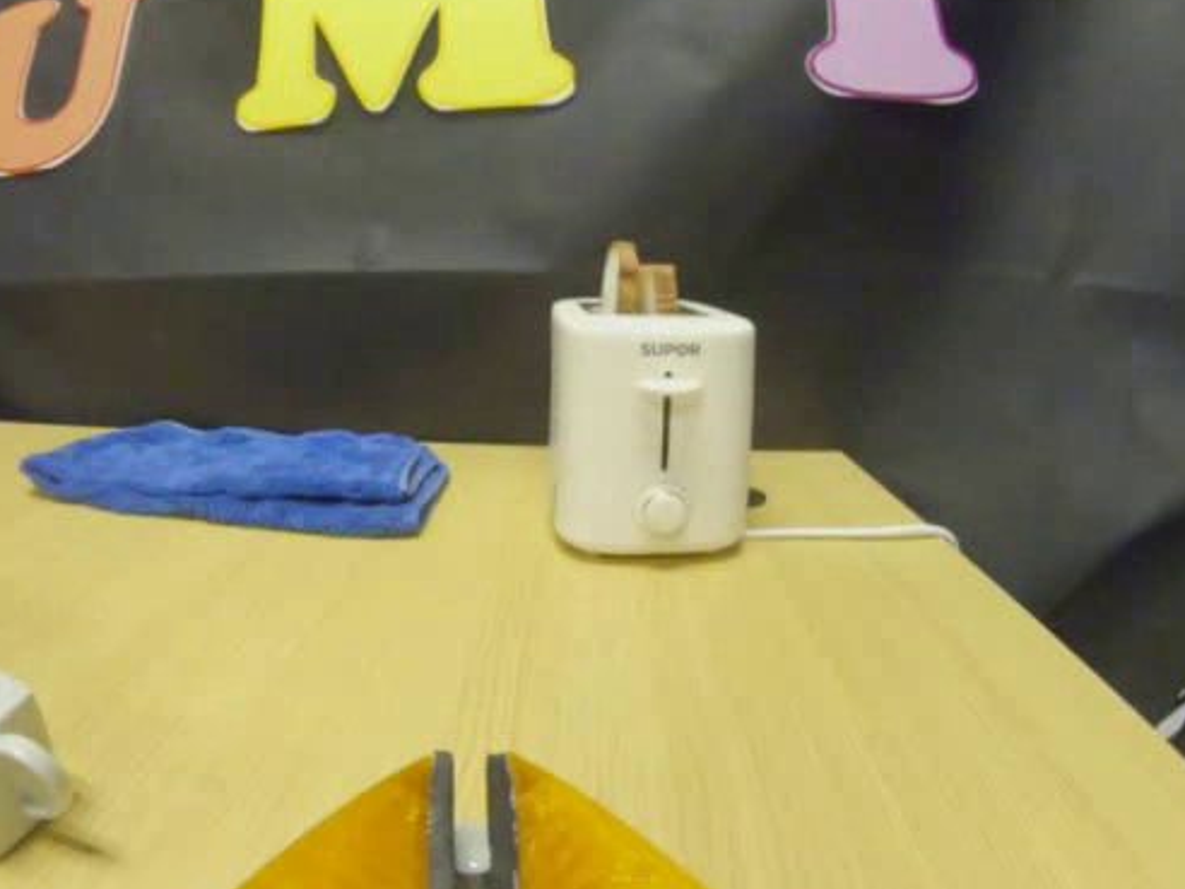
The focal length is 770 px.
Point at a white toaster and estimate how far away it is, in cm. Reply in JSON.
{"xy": [653, 367], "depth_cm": 44.3}
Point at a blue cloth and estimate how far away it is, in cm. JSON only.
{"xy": [311, 483], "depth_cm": 55.2}
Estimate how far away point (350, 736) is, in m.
0.291
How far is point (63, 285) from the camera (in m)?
0.787
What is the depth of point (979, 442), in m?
0.605
